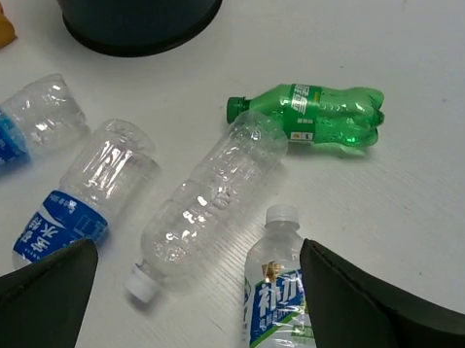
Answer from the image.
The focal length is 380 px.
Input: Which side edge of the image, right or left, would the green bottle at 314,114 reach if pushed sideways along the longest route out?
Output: Left.
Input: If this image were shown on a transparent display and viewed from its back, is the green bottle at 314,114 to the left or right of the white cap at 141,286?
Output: Left.
